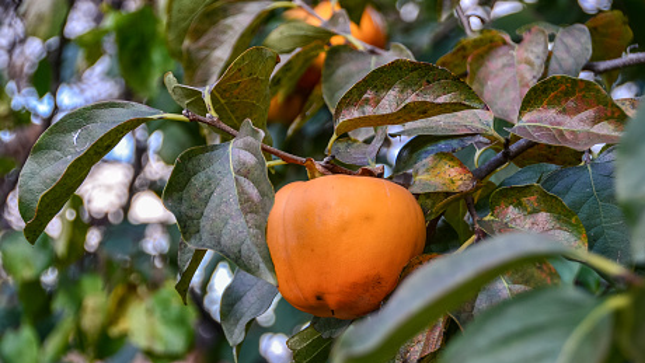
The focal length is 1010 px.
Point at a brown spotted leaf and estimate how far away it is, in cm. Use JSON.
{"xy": [401, 96], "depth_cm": 47.0}
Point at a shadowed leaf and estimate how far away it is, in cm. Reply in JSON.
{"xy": [225, 201], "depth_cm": 45.1}
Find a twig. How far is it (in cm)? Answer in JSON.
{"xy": [269, 149], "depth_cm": 48.3}
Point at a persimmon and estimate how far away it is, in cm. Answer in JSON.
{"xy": [342, 243], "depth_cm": 43.9}
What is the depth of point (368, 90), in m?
0.474
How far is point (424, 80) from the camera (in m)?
0.470
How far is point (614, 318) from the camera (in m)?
0.320
